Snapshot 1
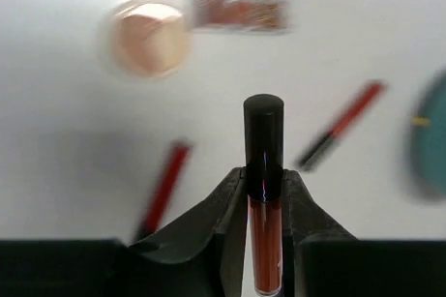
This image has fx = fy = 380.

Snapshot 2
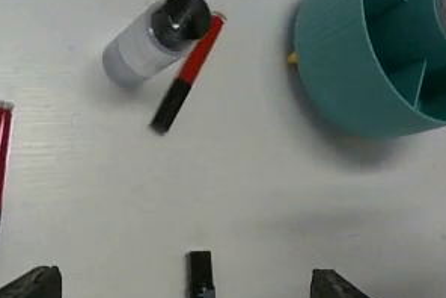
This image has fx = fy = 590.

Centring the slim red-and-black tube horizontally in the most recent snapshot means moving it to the right.
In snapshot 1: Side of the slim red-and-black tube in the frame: right.
